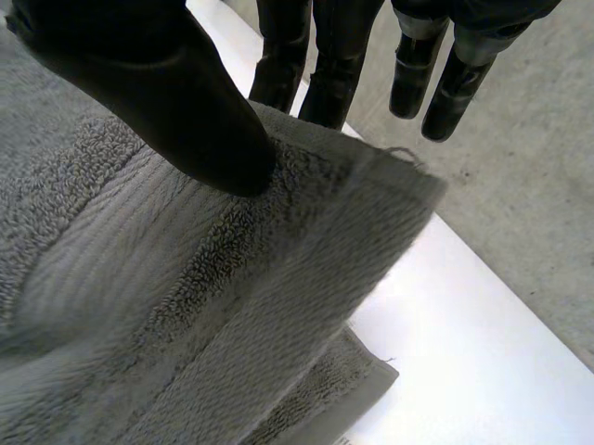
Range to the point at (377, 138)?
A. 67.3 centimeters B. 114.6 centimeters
A
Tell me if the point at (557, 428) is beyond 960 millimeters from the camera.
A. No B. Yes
A
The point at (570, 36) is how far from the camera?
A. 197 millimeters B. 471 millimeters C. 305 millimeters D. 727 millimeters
B
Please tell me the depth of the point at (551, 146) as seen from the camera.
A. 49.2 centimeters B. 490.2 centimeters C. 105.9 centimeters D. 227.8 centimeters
A
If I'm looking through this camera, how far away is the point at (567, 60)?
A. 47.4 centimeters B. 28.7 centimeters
A
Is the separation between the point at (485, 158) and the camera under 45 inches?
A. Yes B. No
A
